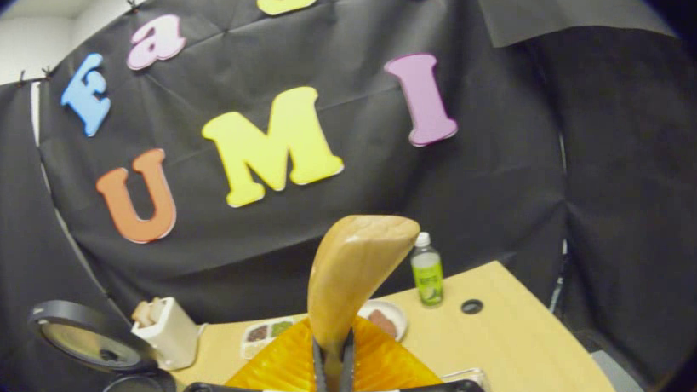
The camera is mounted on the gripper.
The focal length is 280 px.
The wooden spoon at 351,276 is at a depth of 4 inches.
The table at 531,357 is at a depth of 13 inches.
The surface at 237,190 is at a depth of 30 inches.
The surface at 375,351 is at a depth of 4 inches.
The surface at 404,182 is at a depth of 32 inches.
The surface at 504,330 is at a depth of 17 inches.
